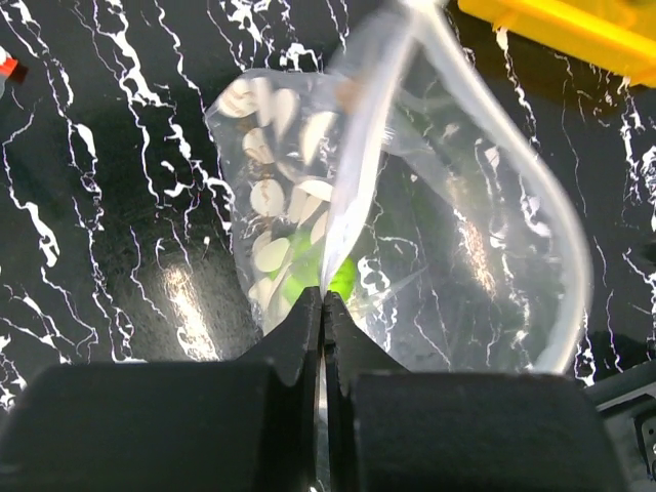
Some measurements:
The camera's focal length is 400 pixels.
| the yellow tray at pixel (574, 26) distance from lens (centimetres) | 31 |
| front-most of pixel (79, 327), the zipper at pixel (578, 249) | pixel (79, 327) |
| pixel (608, 99) depth from viewpoint (centimetres) | 38 |
| pixel (33, 341) distance from viewpoint (centimetres) | 32 |
| front-most of pixel (50, 284), pixel (623, 144) | pixel (50, 284) |
